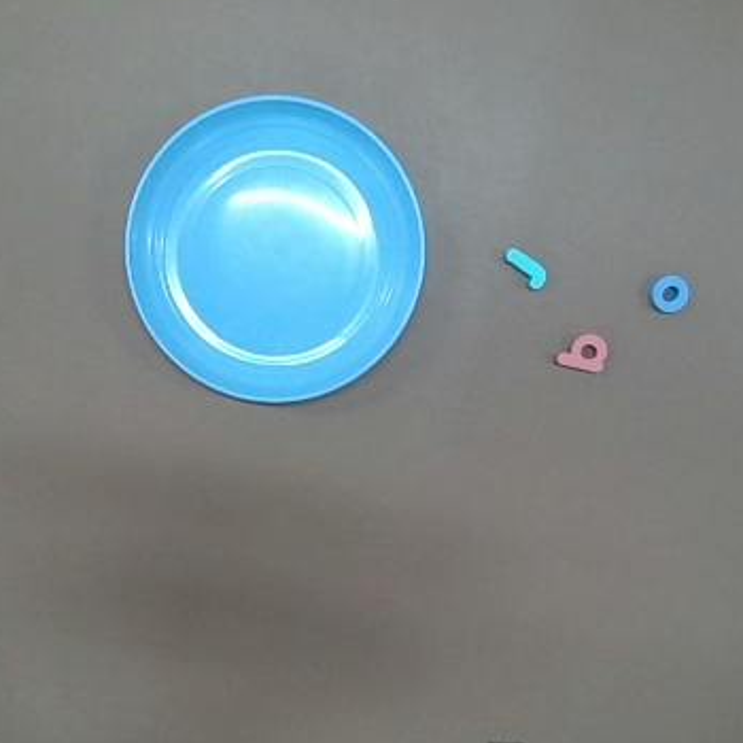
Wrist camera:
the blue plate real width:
0.197 m.
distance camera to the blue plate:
0.555 m.
